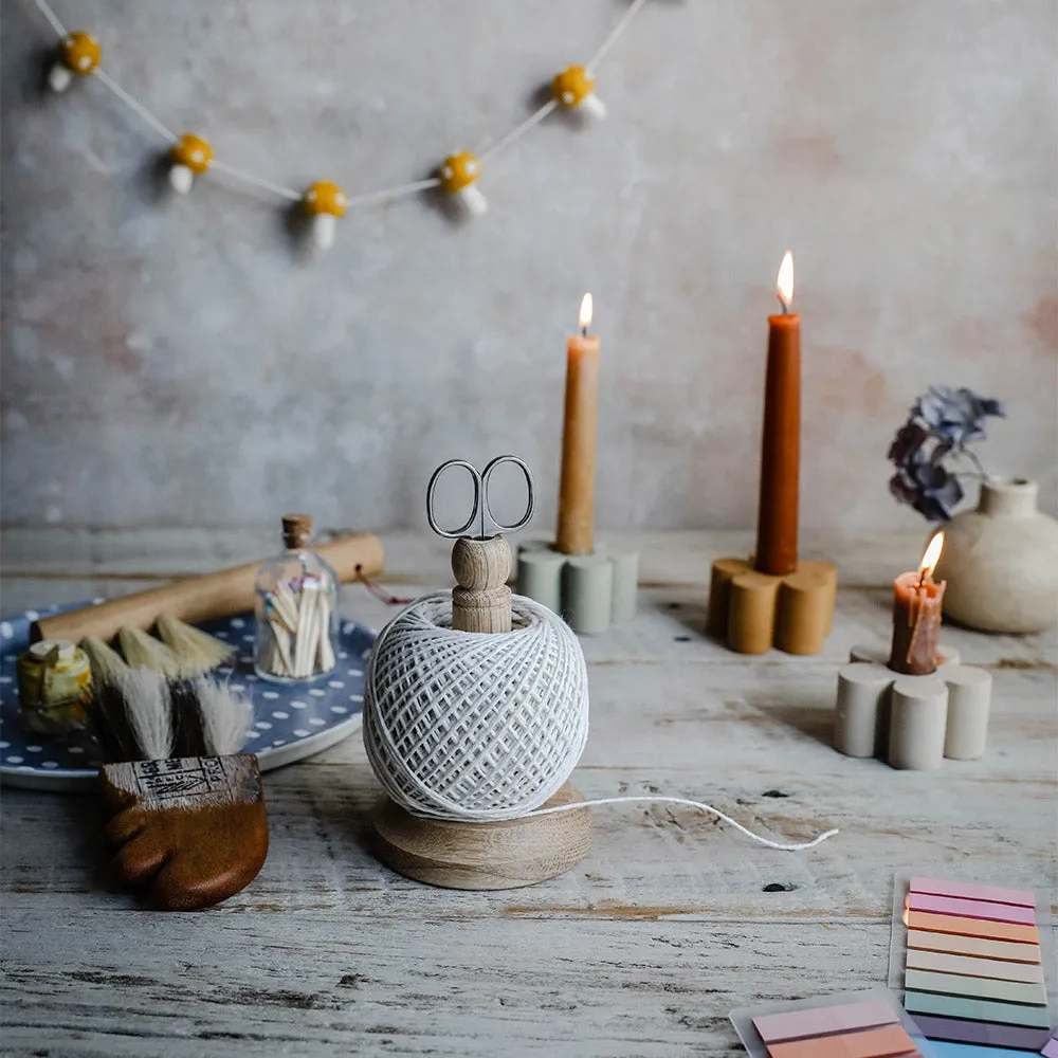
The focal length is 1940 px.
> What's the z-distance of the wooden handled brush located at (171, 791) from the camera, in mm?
about 811mm
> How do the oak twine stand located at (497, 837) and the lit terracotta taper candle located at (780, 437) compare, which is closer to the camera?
the oak twine stand
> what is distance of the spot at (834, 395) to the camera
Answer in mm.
about 1282mm
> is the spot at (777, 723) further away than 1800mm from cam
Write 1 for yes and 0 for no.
0
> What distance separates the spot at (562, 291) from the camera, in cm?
about 125.3cm
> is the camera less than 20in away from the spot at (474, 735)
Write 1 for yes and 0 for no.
0
